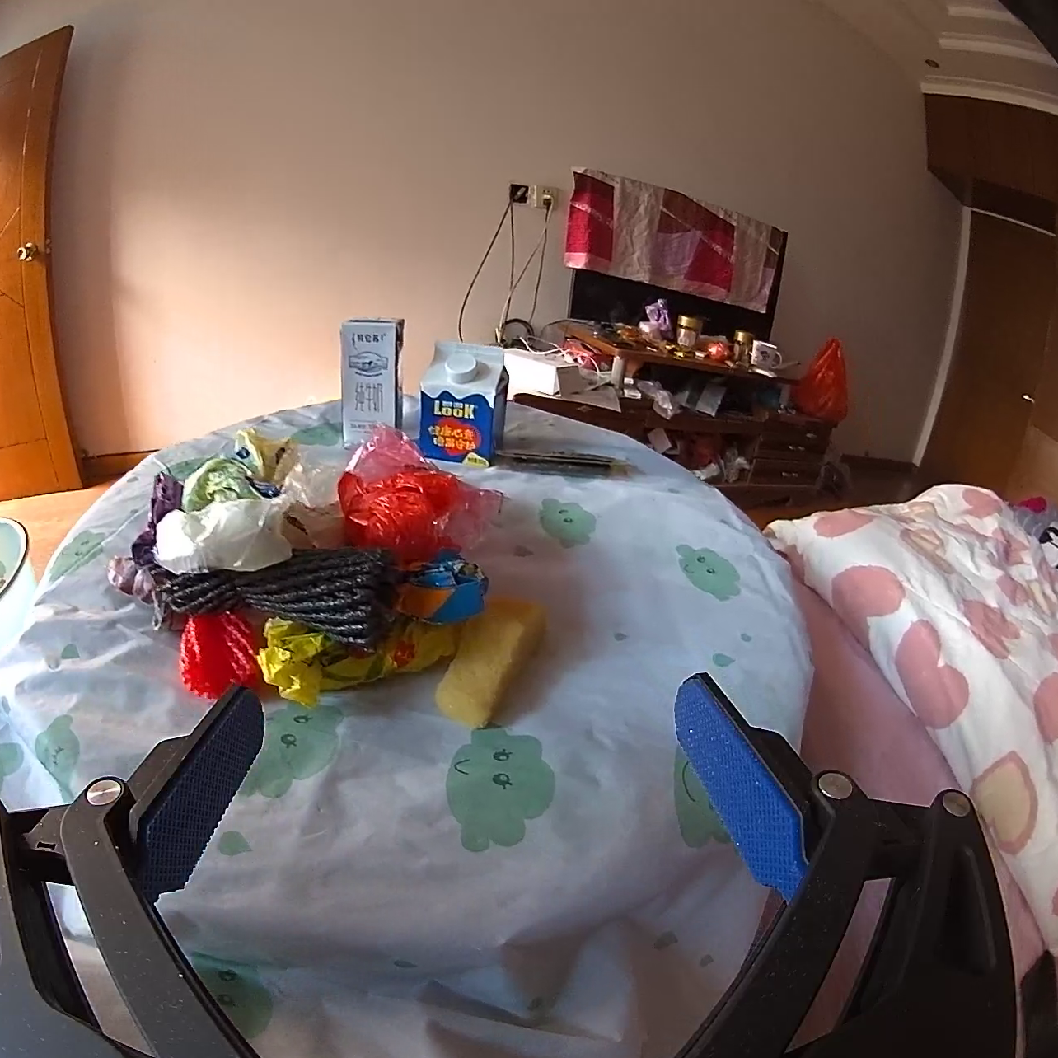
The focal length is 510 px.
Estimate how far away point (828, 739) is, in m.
0.374
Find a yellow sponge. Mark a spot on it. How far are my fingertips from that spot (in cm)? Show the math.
Where the fingertips would meet: pixel (467, 681), depth ≈ 12.9 cm
Yellow sponge: pixel (500, 638), depth ≈ 24.9 cm
Ahead = object depth - fingertip depth = 24.9 - 12.9 = 12.0 cm
Right of the fingertips ≈ 1.7 cm
Down from the fingertips ≈ 1.2 cm
Distance = √(ahead² + right² + down²) = √(12.0² + 1.7² + 1.2²) = 12.2 cm
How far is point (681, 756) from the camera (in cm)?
20.6
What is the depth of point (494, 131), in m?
1.348
